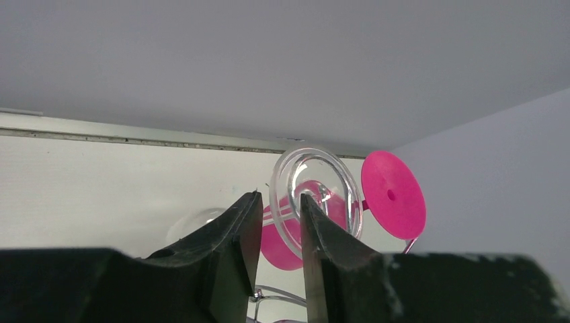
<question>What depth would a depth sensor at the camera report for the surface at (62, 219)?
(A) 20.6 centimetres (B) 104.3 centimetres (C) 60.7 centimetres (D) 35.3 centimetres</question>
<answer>D</answer>
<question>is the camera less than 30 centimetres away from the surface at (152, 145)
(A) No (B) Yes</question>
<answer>A</answer>
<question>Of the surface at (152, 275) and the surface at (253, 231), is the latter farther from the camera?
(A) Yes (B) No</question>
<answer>A</answer>
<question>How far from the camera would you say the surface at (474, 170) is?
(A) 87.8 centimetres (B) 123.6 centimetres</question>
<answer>A</answer>
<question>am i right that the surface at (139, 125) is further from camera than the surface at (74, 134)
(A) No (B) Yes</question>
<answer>B</answer>
